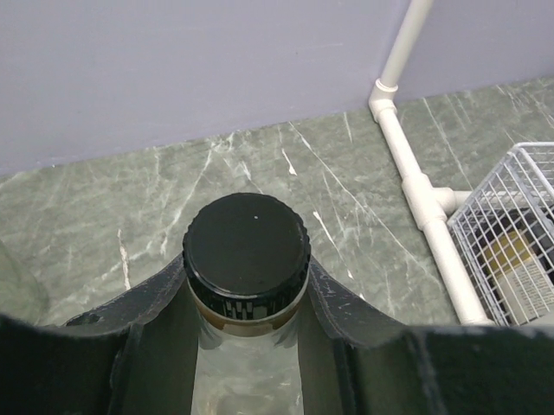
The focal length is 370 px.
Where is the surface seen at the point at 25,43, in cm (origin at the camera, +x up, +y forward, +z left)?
(15.7, 35.0, 24.1)

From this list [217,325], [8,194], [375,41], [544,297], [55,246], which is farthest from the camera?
[375,41]

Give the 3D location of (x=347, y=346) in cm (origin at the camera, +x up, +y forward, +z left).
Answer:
(-2.0, 5.4, -1.0)

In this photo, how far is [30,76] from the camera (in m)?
0.373

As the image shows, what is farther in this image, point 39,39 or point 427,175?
point 427,175

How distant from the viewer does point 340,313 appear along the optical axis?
3.19 inches

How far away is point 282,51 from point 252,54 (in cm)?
4.0

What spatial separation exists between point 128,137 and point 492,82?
0.616 metres

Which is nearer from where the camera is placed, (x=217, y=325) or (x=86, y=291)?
(x=217, y=325)

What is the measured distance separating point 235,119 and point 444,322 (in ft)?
1.159

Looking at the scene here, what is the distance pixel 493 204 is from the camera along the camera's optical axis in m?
0.396

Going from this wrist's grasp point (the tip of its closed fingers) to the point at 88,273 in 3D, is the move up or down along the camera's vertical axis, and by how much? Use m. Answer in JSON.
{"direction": "down", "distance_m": 0.049}

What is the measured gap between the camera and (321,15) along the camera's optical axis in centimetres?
44.5

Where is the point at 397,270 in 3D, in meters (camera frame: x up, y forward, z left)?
(-0.070, 0.417, -0.134)

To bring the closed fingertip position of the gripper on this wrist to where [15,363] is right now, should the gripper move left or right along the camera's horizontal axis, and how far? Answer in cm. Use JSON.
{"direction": "left", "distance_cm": 1.9}

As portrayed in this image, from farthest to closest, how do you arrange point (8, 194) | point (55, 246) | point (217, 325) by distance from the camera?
point (8, 194), point (55, 246), point (217, 325)

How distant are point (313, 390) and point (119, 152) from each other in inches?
17.85

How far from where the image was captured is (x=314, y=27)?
453 mm

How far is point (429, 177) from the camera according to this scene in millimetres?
509

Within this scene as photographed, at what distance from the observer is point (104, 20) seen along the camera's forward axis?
1.181 ft

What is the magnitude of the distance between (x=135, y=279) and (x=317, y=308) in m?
0.331

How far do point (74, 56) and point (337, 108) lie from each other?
1.163 feet

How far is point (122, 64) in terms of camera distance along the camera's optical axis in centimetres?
39.9

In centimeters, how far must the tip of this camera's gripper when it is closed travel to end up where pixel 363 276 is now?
28.4

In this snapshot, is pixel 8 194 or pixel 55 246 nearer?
pixel 55 246

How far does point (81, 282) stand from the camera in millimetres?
367

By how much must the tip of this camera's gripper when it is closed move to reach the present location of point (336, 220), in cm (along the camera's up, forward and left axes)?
(0.2, 29.9, -8.0)
